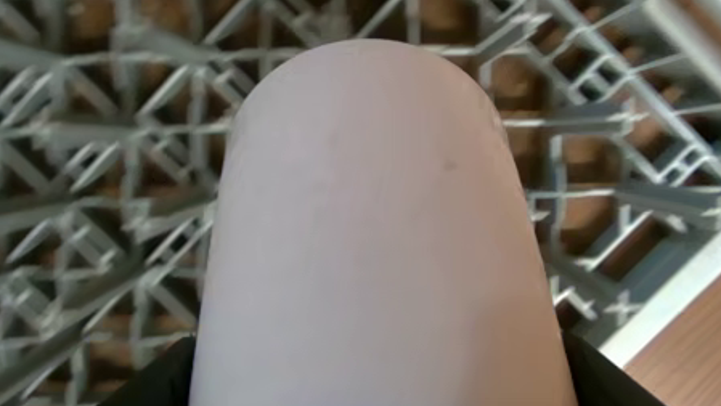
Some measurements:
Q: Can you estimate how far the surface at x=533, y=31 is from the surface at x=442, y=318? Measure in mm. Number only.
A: 235
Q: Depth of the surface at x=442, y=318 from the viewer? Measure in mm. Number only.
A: 78
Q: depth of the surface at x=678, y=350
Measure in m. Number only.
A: 0.304
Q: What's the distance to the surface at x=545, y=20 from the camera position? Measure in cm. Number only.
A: 27.3
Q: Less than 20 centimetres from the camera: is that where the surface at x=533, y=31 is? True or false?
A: false
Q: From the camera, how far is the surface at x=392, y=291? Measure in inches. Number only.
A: 3.1
